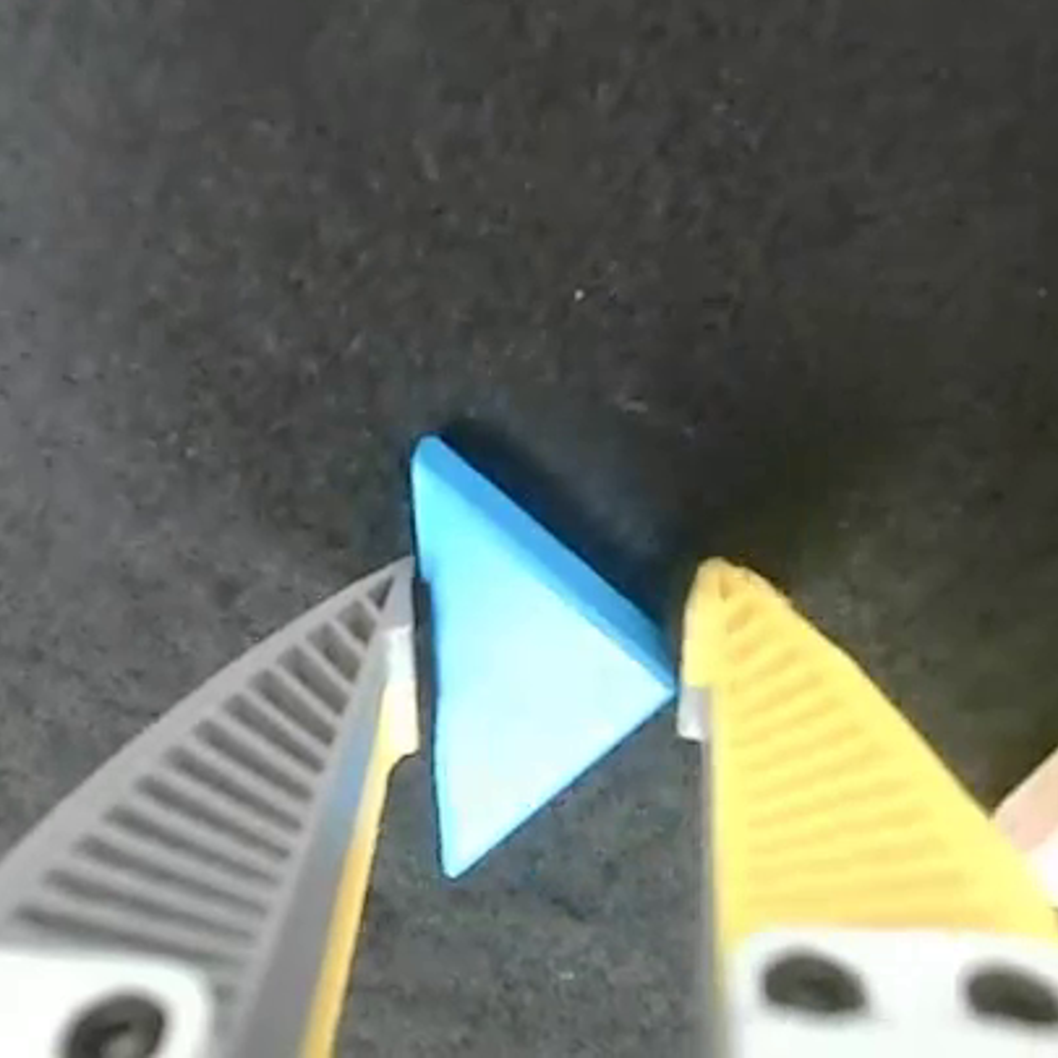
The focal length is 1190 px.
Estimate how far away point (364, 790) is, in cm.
9.9
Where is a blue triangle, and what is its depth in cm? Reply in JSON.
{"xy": [518, 670], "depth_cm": 11.0}
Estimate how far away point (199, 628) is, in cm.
11.2
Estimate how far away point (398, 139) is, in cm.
9.3
